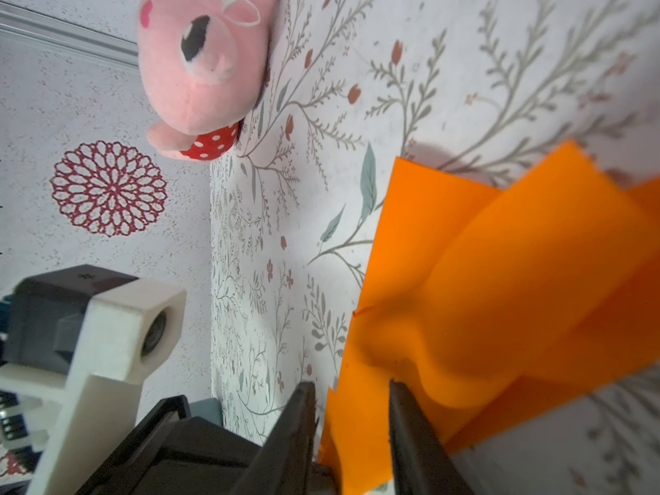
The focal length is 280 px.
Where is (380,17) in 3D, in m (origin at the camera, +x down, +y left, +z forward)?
(-0.083, -0.020, 0.103)

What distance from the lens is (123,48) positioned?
544mm

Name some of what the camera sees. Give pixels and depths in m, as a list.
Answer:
- paper [516,279]: 0.058 m
- pink plush toy [203,64]: 0.180 m

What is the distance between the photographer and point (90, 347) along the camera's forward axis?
10.3 cm

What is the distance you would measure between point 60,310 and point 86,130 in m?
0.612

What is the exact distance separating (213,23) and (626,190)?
0.214 m

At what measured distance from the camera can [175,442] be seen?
0.454ft

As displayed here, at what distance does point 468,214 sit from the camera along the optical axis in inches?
2.77

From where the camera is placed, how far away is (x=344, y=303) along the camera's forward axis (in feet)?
0.428

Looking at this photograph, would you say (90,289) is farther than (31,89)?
No

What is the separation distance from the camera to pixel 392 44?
9.8cm

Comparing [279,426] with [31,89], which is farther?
[31,89]

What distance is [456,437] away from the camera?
7.5 cm

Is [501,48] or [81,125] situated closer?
[501,48]

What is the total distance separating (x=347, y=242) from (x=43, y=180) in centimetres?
65.3

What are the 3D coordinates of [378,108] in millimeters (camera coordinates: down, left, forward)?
(-51, -19, 106)

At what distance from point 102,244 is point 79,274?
55.7 cm

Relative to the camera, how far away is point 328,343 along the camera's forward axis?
5.68 inches
